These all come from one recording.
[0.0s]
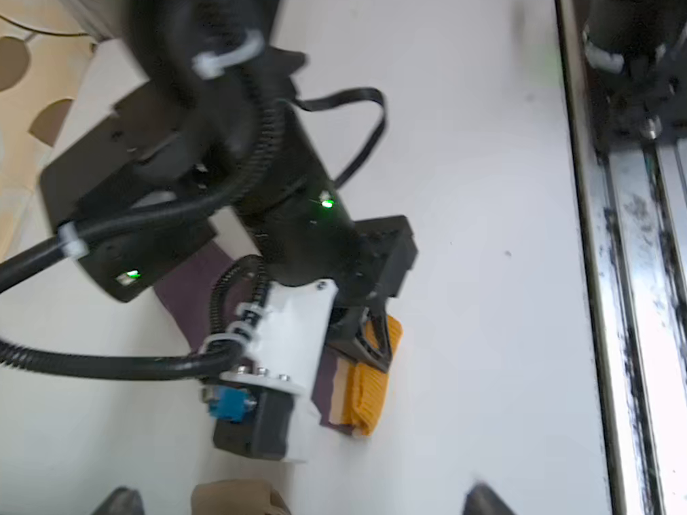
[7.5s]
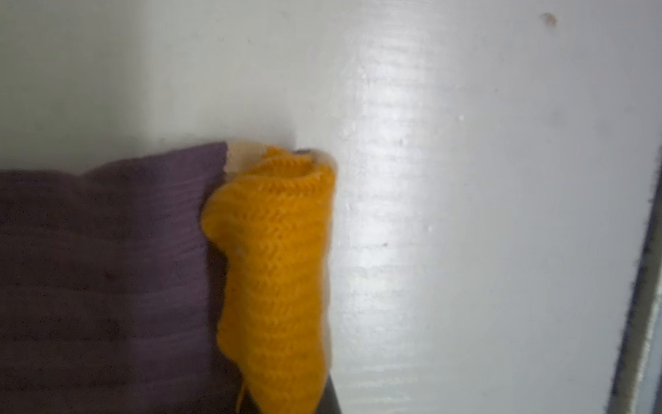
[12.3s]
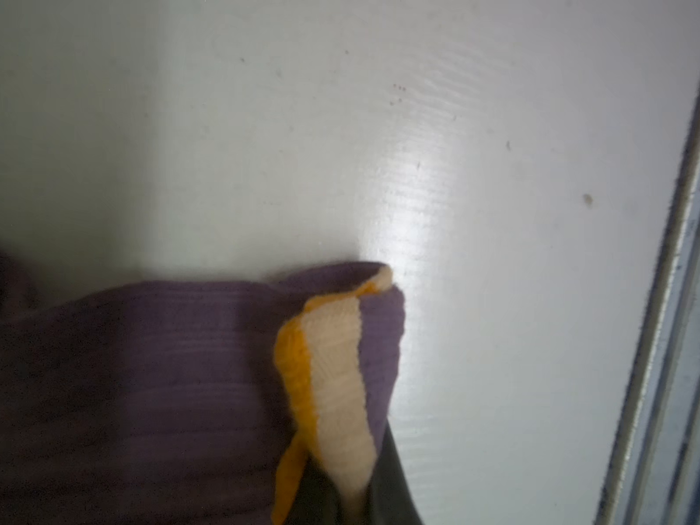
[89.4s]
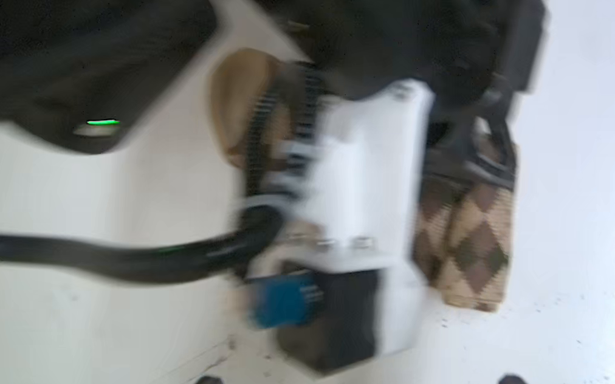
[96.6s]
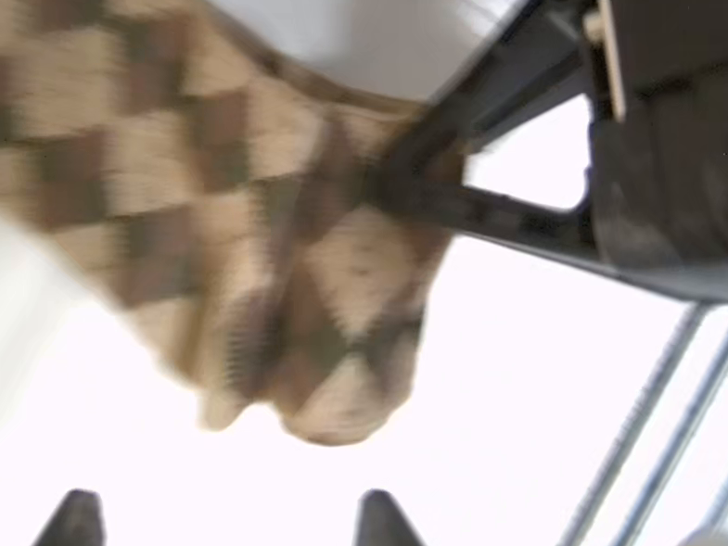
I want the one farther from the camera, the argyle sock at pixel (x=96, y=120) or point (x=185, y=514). point (x=185, y=514)
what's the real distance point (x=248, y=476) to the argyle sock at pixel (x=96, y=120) 115 millimeters
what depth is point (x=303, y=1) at 176 millimeters
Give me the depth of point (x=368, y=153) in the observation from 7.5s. 98 millimeters
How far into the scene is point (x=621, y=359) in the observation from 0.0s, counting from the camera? 308 millimeters
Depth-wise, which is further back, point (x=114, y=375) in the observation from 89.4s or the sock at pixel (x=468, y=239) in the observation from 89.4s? point (x=114, y=375) in the observation from 89.4s
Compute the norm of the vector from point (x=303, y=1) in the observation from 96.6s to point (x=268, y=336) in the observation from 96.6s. 92 millimeters
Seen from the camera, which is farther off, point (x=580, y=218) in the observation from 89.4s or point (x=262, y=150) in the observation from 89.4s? point (x=580, y=218) in the observation from 89.4s
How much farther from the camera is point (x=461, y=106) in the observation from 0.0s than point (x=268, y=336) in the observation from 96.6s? 267 millimeters
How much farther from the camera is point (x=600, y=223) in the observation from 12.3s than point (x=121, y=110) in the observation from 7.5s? 42 millimeters
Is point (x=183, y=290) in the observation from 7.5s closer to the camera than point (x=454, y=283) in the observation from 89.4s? yep
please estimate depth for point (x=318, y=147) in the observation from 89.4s 139 millimeters
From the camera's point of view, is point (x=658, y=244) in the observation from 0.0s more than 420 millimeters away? nope
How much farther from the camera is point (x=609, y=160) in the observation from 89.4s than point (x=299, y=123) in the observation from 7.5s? 109 millimeters
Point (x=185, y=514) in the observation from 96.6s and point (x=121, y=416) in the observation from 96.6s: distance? 37 millimeters
